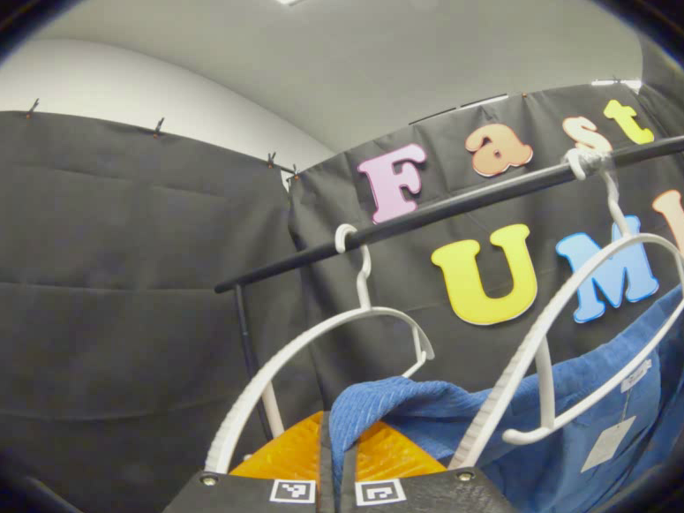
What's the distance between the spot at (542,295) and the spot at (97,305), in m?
1.251 m
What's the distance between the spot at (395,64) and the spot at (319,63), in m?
0.603 m
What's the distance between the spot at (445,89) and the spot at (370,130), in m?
0.871 m
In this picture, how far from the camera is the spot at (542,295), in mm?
670 mm
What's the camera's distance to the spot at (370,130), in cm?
247.1 cm
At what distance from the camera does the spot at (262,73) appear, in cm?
163.2 cm
